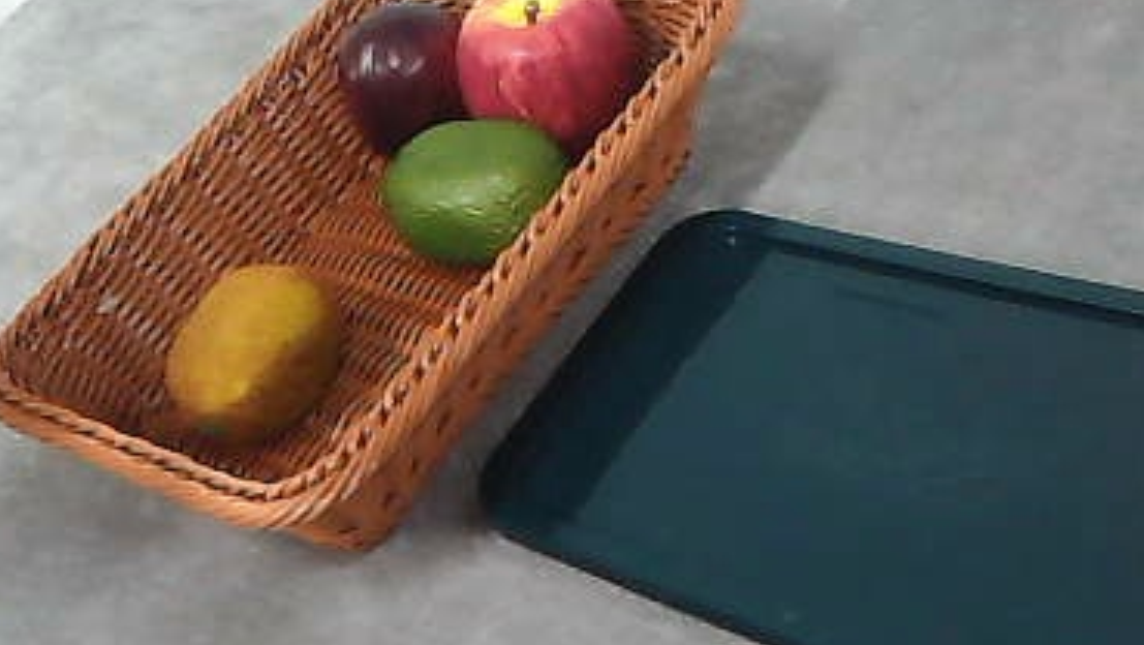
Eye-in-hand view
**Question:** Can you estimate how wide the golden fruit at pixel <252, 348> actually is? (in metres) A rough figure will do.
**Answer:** approximately 0.07m

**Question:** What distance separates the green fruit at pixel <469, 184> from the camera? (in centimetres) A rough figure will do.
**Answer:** approximately 51cm

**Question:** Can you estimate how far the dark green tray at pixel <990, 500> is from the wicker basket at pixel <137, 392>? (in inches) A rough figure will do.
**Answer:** approximately 13in

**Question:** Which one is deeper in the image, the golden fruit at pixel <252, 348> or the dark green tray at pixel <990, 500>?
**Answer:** the golden fruit

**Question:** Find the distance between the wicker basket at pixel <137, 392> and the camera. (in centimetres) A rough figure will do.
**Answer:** approximately 57cm

